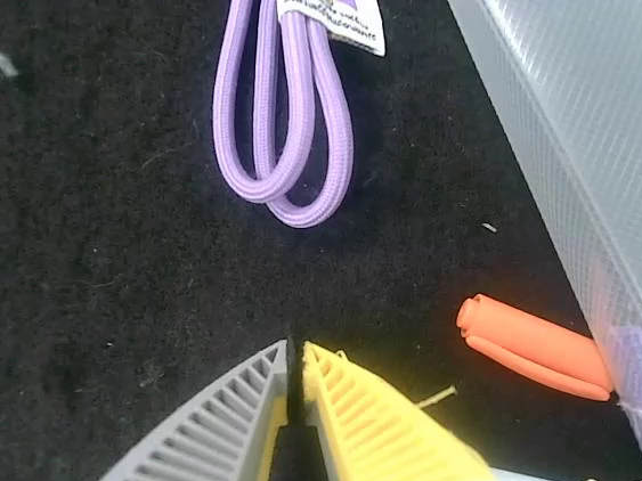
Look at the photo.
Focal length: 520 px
<question>Estimate how far from the lens the orange pen is.
[a] 0.19 metres
[b] 0.27 metres
[c] 0.13 metres
[d] 0.40 metres</question>
<answer>[c]</answer>
<question>Estimate the actual length of the orange pen.
[a] 0.07 metres
[b] 0.18 metres
[c] 0.11 metres
[d] 0.04 metres</question>
<answer>[d]</answer>
<question>Is the orange pen's width under 0.04 metres?
[a] No
[b] Yes</question>
<answer>[b]</answer>
